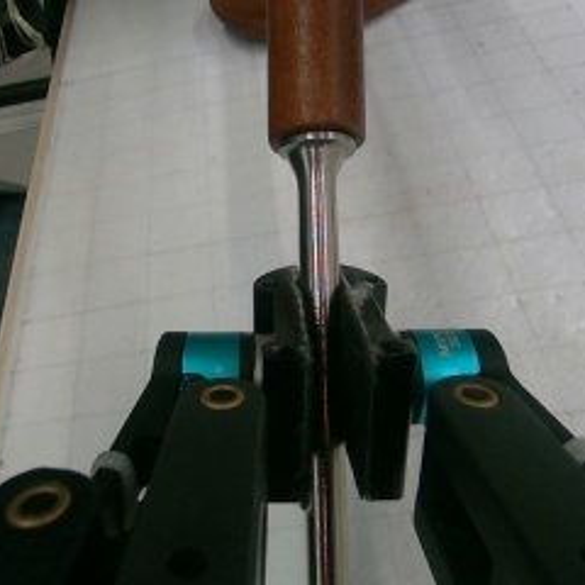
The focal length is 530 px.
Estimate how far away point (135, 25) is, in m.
0.284
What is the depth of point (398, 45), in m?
0.238
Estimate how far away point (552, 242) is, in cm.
17.1
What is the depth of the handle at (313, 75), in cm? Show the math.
True size ≈ 2.0 cm
Opposite edges: (269, 75), (361, 75)
Size in the image = 361 − 269 = 92 px
Depth = focal length × true size ÷ size in the image = 530 × 2.0 ÷ 92 = 11.5 cm
